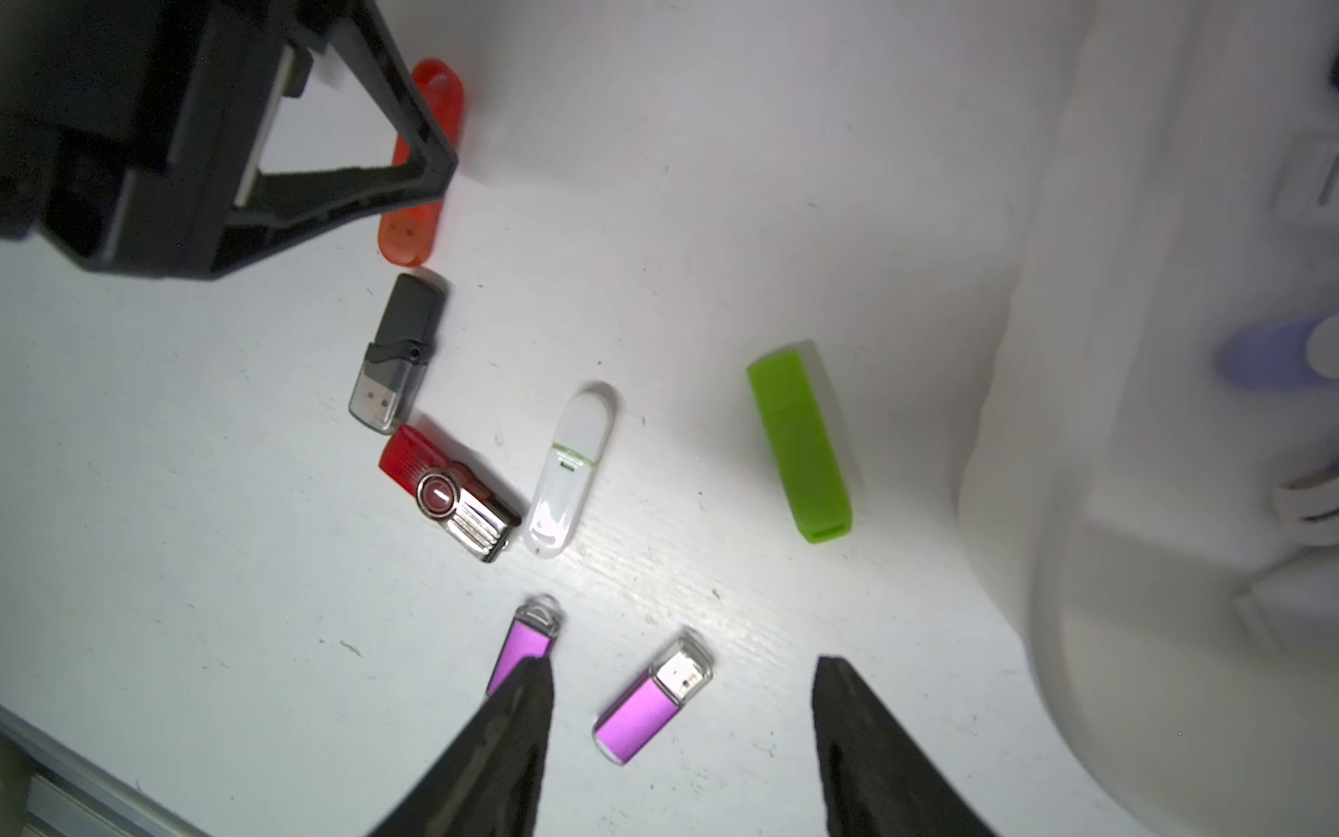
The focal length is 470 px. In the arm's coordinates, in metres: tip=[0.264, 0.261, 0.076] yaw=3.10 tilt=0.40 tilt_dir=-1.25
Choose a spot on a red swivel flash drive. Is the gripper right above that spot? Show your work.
Red swivel flash drive: at (443, 485)
Where the gripper would land: (699, 551)
Gap right in the picture ~ -0.090 m
Gap up in the picture ~ 0.021 m
Picture right, in the arm's axes = (cos(yaw), sin(yaw)) = (cos(3.10), sin(3.10)) = (-0.999, 0.042)
Picture up, in the arm's axes = (-sin(yaw), cos(yaw)) = (-0.042, -0.999)
Move = gap right * picture right + gap up * picture up = -0.090 * (-0.999, 0.042) + 0.021 * (-0.042, -0.999) = (0.089, -0.025) m
New position = tip + move = (0.264, 0.261) + (0.089, -0.025) = (0.353, 0.236) m
Distance to move = sqrt(0.089**2 + (-0.025)**2) = 0.092 m
Lined up (within 0.02 m)? 0.092 >= 0.02, so no
